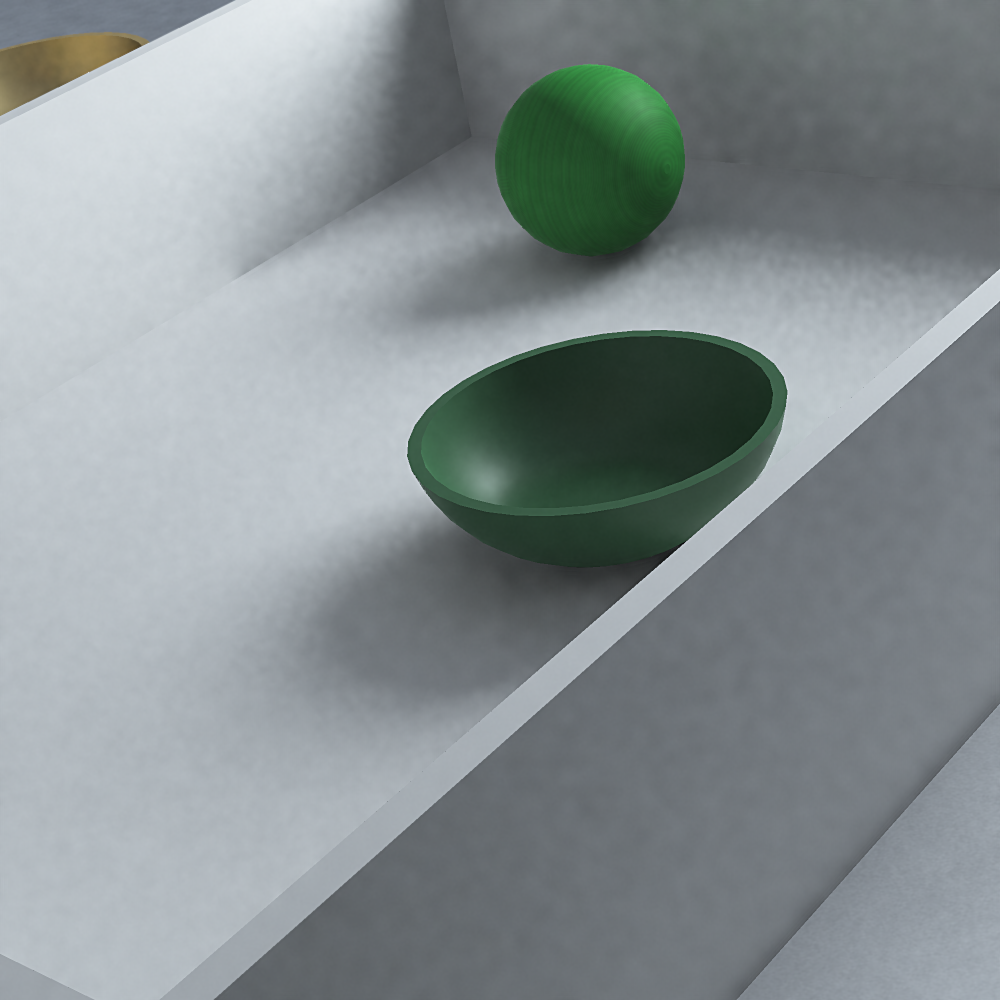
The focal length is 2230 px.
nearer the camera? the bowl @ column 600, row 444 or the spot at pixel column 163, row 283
bowl @ column 600, row 444

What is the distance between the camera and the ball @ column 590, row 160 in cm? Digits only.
57.4

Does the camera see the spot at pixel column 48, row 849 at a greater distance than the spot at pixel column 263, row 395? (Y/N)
N

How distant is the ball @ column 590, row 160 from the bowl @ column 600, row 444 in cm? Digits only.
10.6

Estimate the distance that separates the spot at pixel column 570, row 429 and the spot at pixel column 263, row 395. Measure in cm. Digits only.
10.3

